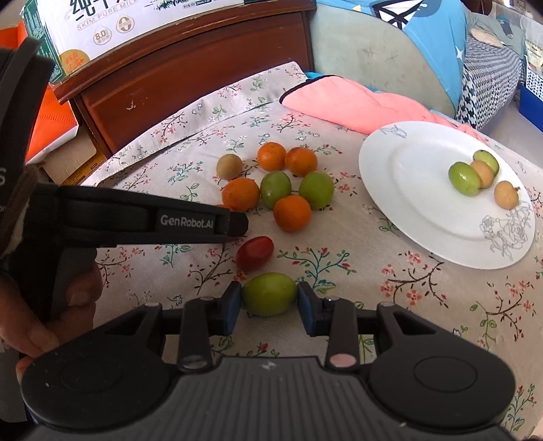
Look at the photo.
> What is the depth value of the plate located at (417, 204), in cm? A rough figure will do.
Close to 19 cm.
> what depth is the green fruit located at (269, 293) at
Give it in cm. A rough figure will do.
Somewhere near 13 cm.
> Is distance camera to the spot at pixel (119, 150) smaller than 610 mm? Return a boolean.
True
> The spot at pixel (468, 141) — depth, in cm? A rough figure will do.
22 cm from the camera.
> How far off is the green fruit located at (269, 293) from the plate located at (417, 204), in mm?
About 156 mm, straight-line.
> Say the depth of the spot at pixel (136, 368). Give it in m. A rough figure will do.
Roughly 0.05 m from the viewpoint.
